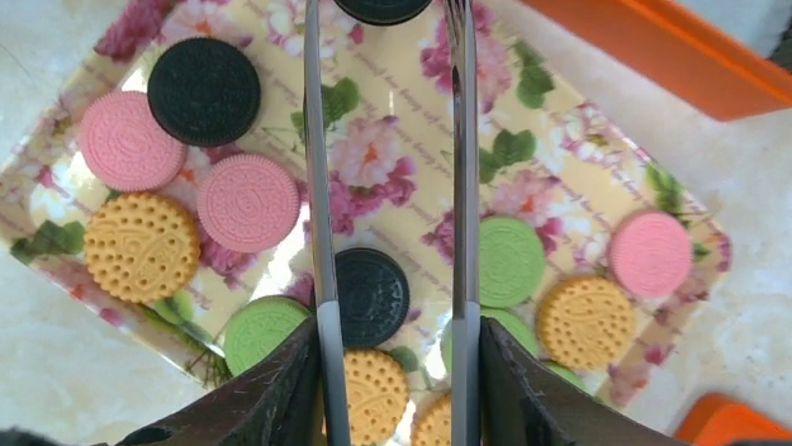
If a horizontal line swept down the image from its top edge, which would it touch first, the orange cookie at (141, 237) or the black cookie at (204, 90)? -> the black cookie
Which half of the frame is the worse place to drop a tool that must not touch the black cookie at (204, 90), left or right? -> left
